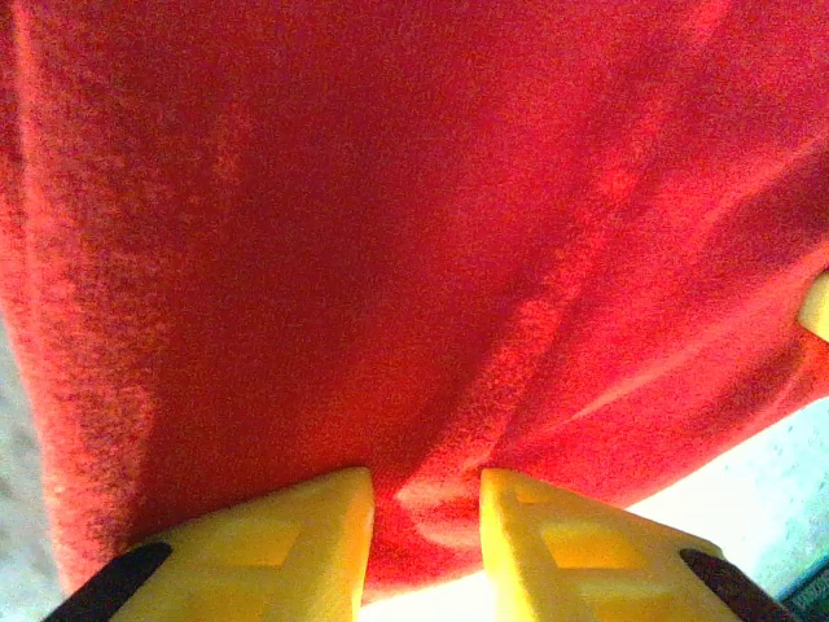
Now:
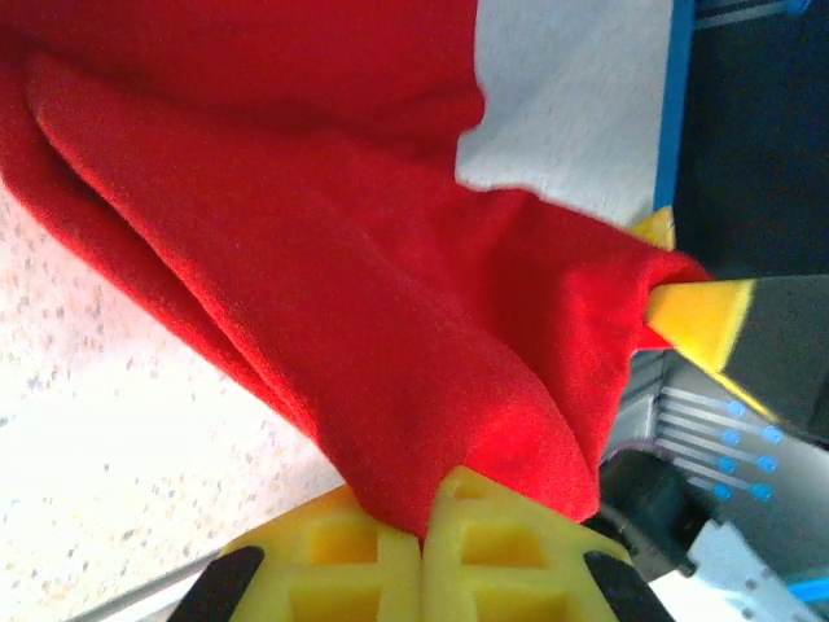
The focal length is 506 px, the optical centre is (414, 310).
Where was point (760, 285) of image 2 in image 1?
moved
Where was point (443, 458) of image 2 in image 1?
on the gripper
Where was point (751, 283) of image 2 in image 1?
moved
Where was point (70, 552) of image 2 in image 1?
out of view
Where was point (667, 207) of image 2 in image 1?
out of view
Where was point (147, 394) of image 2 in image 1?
out of view
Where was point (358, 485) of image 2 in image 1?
on the gripper
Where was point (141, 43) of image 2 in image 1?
[497, 288]
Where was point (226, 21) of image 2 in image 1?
[664, 172]
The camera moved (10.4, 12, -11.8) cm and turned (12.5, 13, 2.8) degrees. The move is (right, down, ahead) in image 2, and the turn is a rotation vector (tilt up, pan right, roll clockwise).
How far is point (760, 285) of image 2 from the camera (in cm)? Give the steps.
In image 1: it moved, so can't triangulate
Depth ≈ 17.9 cm
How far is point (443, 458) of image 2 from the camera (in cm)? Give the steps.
In image 1: it moves with the camera, so can't triangulate
Depth ≈ 8.5 cm
